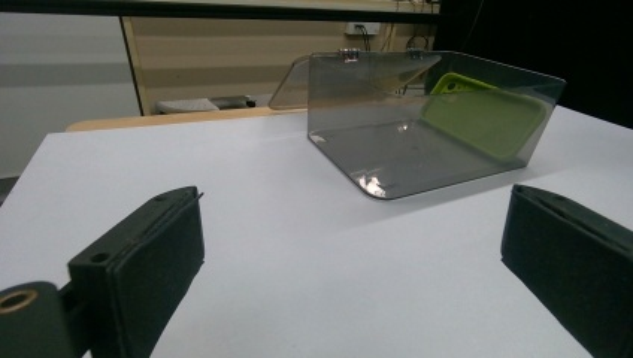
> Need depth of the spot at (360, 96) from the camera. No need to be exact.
I'd say 27 cm.
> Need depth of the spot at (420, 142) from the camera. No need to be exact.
I'd say 28 cm.
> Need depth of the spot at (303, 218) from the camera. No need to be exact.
I'd say 27 cm.
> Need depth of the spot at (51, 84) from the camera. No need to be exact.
I'd say 110 cm.
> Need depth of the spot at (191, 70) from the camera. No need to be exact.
I'd say 131 cm.
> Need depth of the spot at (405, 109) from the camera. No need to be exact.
I'd say 25 cm.
